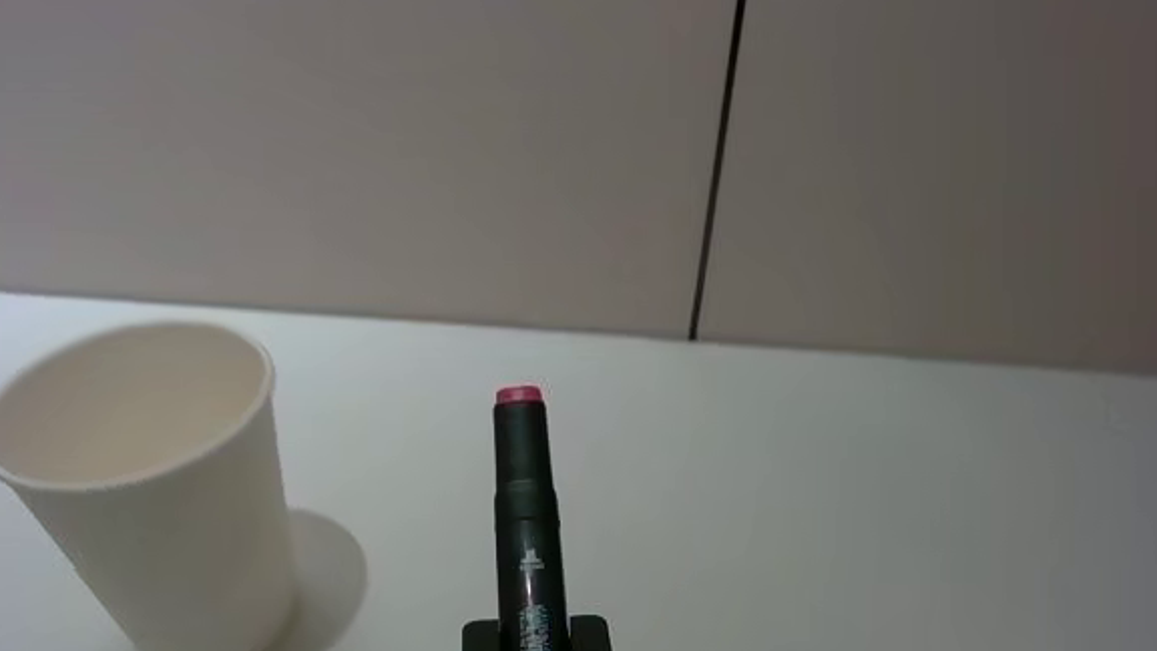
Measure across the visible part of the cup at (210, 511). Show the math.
True span ≈ 12.7 cm
Edge pixels: (73, 345), (291, 608)
Span in pixels = √((291 − 73)² + (608 − 345)²) = 342 px
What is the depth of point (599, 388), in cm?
41.1
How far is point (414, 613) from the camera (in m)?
0.315
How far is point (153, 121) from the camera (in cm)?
45.9
